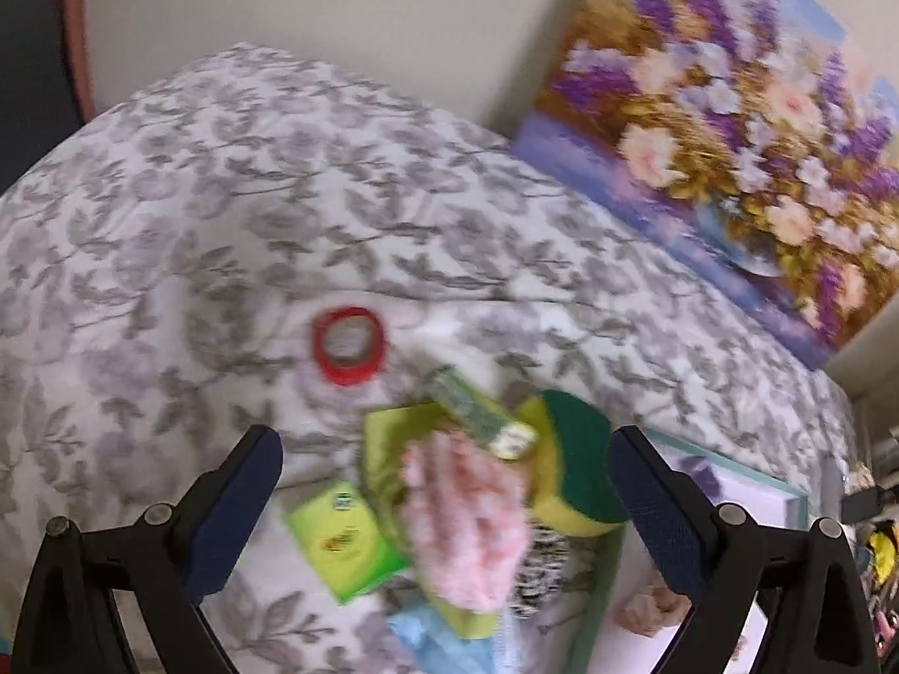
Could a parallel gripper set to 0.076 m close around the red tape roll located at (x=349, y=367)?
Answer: Yes.
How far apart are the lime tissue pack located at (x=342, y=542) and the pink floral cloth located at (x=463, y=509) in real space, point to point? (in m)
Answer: 0.07
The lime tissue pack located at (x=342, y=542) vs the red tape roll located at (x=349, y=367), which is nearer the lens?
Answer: lime tissue pack
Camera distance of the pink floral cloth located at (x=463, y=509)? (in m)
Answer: 0.20
